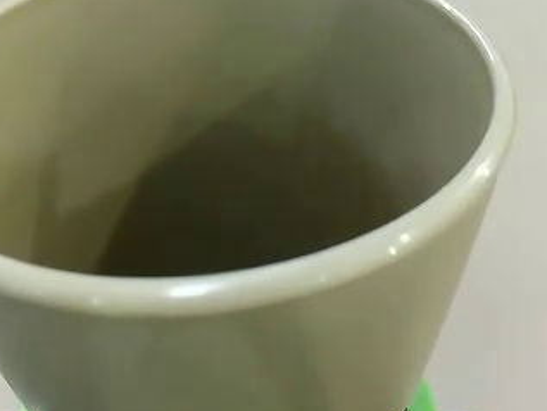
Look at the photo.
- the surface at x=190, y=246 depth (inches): 5.9
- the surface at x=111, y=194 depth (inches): 5.2
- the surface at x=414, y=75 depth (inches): 4.1
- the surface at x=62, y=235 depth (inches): 5.0
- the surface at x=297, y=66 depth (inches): 4.8
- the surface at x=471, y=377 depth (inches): 8.7
